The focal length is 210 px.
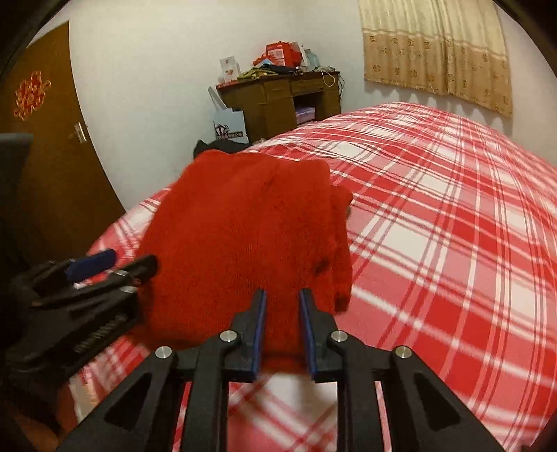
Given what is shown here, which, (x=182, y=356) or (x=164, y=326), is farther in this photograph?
(x=164, y=326)

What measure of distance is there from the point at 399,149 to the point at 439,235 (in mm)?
224

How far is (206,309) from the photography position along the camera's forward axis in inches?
5.07

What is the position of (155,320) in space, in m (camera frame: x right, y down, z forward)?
(-0.091, 0.059, 0.129)

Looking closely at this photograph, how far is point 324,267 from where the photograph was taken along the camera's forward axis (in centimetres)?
13.7

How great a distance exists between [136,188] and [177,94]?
841 millimetres

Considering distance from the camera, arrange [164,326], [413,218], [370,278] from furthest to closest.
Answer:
[413,218]
[370,278]
[164,326]

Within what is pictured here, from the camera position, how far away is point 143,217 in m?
0.271

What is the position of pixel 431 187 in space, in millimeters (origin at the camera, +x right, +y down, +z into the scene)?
(210, -72, 240)

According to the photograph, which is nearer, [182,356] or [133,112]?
[182,356]

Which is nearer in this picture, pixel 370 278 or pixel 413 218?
pixel 370 278

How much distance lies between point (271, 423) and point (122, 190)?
1.832 metres

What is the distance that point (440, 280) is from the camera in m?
0.146

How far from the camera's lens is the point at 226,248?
0.150m

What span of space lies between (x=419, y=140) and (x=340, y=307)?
0.419 m

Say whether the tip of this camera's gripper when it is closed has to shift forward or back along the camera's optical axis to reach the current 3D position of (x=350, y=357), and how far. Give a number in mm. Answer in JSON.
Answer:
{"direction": "back", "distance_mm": 67}

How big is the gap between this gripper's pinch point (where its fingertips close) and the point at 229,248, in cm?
5.2

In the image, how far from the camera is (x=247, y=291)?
13.2 cm

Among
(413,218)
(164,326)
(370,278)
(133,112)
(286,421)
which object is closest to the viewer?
(286,421)

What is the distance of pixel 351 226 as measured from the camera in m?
0.207

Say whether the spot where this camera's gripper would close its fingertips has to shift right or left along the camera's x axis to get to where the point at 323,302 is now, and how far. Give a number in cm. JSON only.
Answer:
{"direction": "right", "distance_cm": 2.5}

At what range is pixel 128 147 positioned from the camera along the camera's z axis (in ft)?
4.041

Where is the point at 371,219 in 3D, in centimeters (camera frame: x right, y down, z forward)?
(9.5, -2.0, 21.1)

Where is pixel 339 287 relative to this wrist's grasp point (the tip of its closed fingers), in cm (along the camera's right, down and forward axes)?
(4.1, -0.3, 1.6)

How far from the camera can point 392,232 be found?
0.192 metres

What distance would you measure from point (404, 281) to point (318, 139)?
320 mm

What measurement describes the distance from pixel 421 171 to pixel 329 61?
93.69 inches
